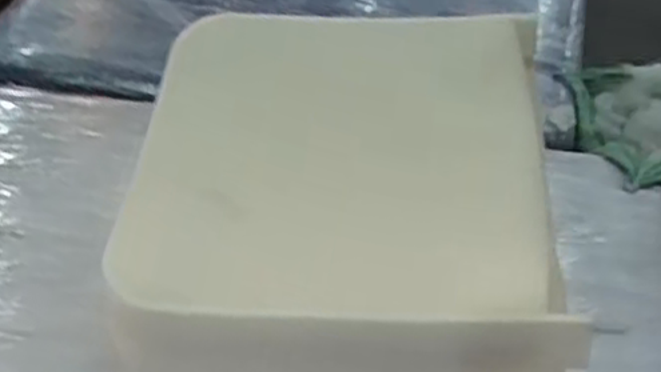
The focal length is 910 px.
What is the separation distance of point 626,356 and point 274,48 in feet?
1.78

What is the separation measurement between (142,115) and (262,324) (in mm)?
534

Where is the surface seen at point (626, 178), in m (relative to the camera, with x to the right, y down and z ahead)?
(0.375, -0.010, 1.139)

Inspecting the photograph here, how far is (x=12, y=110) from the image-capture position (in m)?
1.28

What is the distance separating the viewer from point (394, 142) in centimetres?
118.8

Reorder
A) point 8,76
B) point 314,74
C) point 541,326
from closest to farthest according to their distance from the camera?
point 541,326 < point 314,74 < point 8,76

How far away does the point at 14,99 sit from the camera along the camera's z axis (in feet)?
4.30

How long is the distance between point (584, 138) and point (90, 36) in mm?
746

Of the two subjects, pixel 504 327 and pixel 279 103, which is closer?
pixel 504 327

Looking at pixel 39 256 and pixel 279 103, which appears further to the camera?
pixel 279 103

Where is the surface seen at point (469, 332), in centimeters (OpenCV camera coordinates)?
(11.7, 12.4, 75.7)

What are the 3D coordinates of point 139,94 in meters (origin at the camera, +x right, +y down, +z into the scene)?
(-0.270, -0.130, 1.297)

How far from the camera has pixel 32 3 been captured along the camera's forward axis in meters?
1.53

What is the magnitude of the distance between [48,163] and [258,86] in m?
0.29

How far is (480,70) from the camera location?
3.684ft

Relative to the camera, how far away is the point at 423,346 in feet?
2.51

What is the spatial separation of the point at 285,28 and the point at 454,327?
18.83 inches

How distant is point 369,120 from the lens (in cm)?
118.7

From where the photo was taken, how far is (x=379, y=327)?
763 mm

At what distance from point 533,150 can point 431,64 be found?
0.708 ft

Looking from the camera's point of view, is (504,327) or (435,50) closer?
(504,327)

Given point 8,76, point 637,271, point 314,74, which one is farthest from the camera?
point 8,76

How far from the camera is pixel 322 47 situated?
1.10 metres
